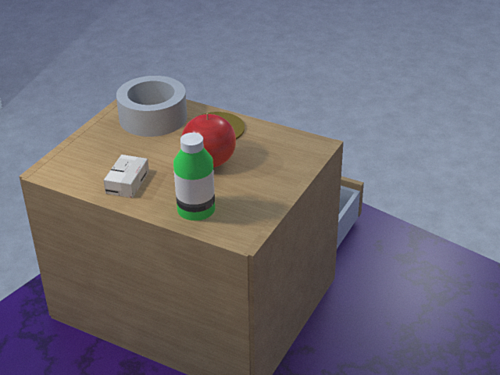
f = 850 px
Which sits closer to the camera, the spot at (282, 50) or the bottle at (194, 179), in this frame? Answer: The bottle at (194, 179).
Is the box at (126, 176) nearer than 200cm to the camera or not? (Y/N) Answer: Y.
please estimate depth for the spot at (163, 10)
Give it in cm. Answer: Approximately 451cm.
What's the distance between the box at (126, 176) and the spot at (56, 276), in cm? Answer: Approximately 25cm.
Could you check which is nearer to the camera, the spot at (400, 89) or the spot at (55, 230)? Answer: The spot at (55, 230).
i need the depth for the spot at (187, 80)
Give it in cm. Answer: Approximately 391cm.
